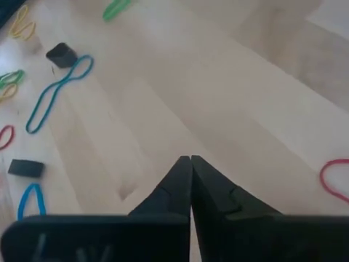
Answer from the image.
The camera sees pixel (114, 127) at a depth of 0.264 m.
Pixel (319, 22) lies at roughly 0.202 m from the camera.
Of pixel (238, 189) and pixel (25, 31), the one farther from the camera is pixel (25, 31).
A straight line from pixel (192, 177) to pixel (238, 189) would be 0.018 m long.
